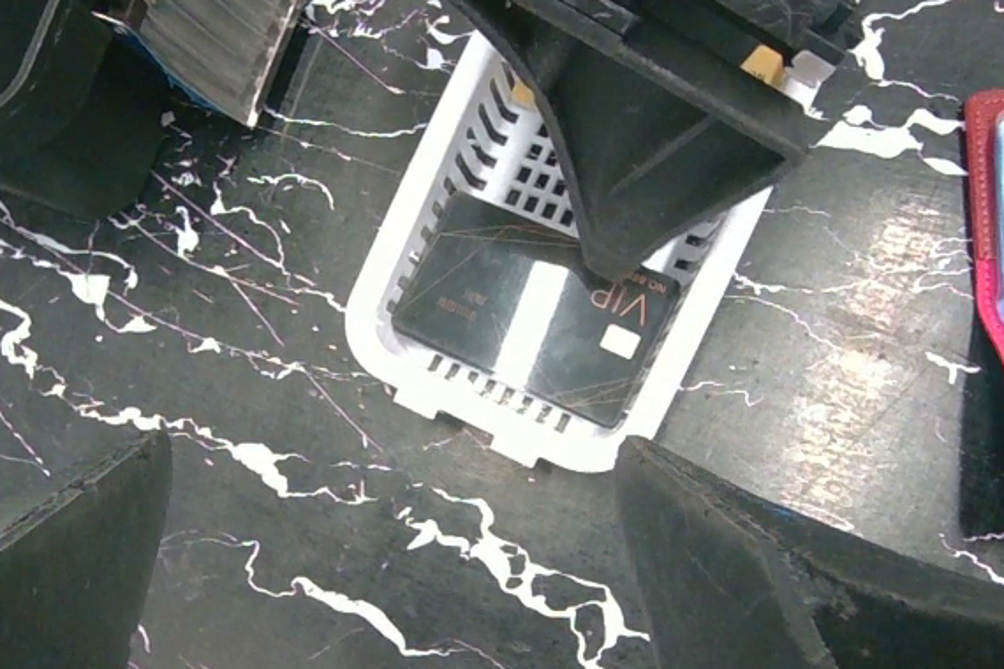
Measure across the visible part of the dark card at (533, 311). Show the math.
Physical size ≈ 5.4 cm
Edge pixels: (503, 380), (566, 237)
Apparent size = √((566 − 503)² + (380 − 237)²) = 156 px
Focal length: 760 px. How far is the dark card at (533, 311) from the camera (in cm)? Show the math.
Depth = focal length × physical size / apparent size = 760 × 5.4 / 156 = 26.3 cm
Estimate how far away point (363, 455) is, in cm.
29.1
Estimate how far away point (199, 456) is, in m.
0.31
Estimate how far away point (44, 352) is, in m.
0.33
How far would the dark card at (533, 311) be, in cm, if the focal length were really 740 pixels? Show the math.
Depth = focal length × physical size / apparent size = 740 × 5.4 / 156 = 25.6 cm
